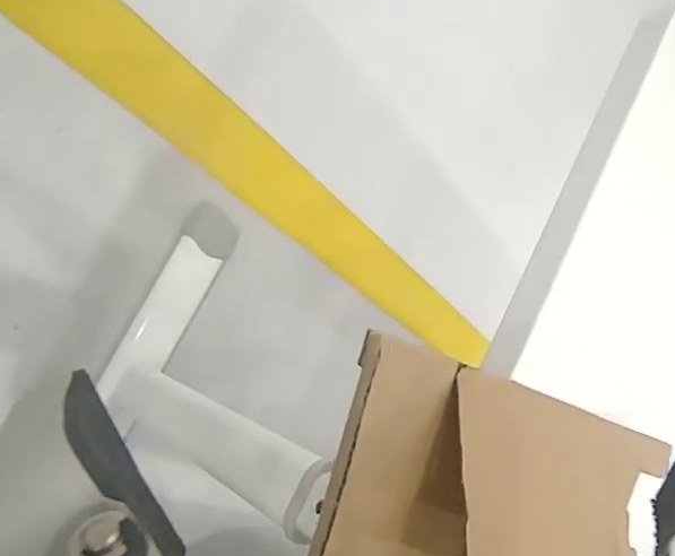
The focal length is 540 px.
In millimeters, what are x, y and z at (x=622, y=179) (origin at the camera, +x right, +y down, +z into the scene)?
(118, -42, 222)

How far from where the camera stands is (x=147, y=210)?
2.371ft

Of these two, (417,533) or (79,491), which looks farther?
(417,533)

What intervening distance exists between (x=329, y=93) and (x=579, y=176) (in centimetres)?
70.9

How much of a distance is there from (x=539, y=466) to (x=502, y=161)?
105.2cm

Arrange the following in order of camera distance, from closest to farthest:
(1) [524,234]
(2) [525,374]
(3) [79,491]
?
(3) [79,491] → (2) [525,374] → (1) [524,234]

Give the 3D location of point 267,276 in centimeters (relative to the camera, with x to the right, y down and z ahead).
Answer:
(-10.1, -0.1, 82.1)

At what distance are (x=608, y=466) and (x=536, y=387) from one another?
56 mm

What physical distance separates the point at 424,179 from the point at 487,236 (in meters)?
0.214

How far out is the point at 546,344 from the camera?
20.3 cm

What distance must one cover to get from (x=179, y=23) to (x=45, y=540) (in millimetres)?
761

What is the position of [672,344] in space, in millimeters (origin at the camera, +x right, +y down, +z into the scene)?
(189, 34, 283)

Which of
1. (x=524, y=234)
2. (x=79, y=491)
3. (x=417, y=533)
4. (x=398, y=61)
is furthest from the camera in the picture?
(x=524, y=234)

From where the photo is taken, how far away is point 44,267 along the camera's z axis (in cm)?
65.3

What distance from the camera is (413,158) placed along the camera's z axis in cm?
99.4

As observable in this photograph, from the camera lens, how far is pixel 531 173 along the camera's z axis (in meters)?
1.209

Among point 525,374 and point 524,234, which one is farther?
point 524,234

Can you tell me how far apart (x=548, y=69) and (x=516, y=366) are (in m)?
1.207

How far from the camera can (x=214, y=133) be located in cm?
77.4

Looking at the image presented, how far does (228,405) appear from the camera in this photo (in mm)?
782

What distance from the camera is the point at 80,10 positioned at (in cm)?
67.9

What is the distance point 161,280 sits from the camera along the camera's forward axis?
715mm

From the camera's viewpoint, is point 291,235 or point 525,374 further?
point 291,235
